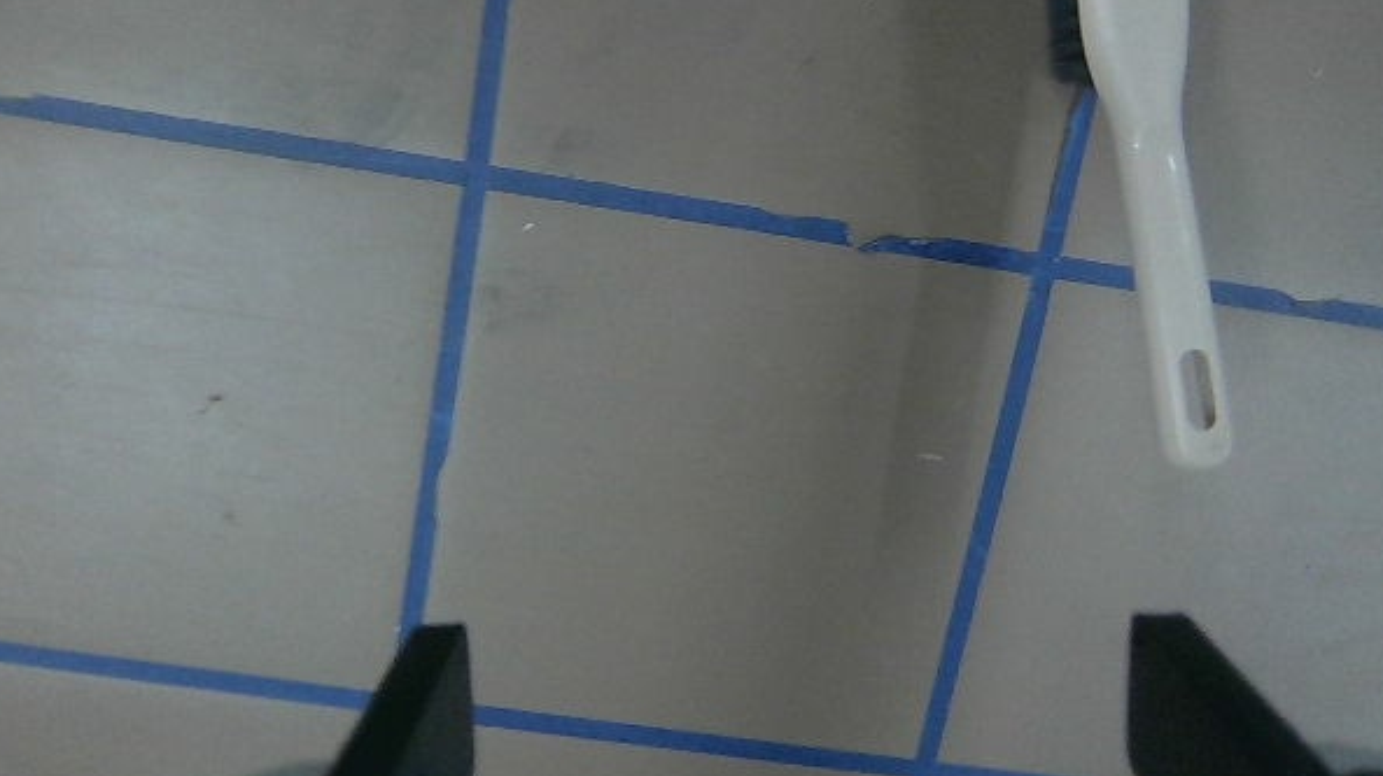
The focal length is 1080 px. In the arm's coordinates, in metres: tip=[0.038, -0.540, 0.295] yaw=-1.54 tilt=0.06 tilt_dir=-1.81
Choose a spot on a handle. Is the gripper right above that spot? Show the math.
Handle: at (1188, 381)
Spot straight below the gripper: (710, 313)
Gap right in the picture ~ 0.168 m
Gap up in the picture ~ -0.018 m
Picture right, in the arm's axes = (cos(yaw), sin(yaw)) = (cos(-1.54), sin(-1.54)) = (0.031, -1.000)
Picture up, in the arm's axes = (-sin(yaw), cos(yaw)) = (1.000, 0.031)
Move = gap right * picture right + gap up * picture up = 0.168 * (0.031, -1.000) + (-0.018) * (1.000, 0.031) = (-0.013, -0.169) m
Goal = tip + move = (0.038, -0.540) + (-0.013, -0.169) = (0.025, -0.709) m
Length of the move = sqrt((-0.013)**2 + (-0.169)**2) = 0.169 m
Lined up (within 0.02 m)? 0.169 >= 0.02, so no
